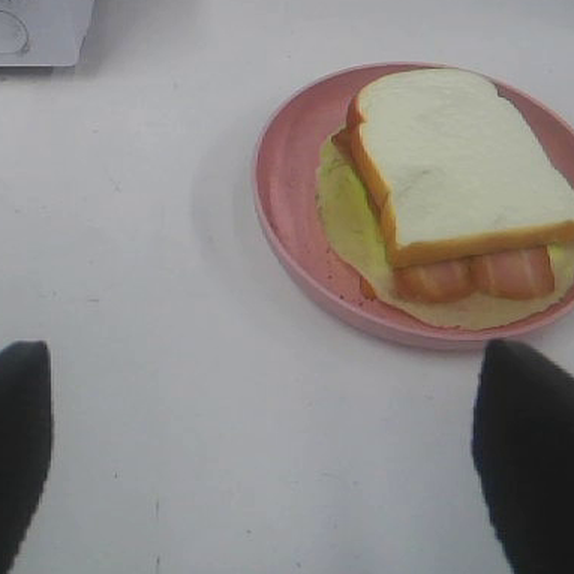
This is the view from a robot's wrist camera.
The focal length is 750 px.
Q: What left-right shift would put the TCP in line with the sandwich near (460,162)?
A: Should be 0.113 m to the right.
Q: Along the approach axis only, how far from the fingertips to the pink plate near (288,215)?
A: The pink plate near (288,215): 0.302 m.
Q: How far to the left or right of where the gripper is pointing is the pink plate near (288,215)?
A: Maybe 0.019 m to the right.
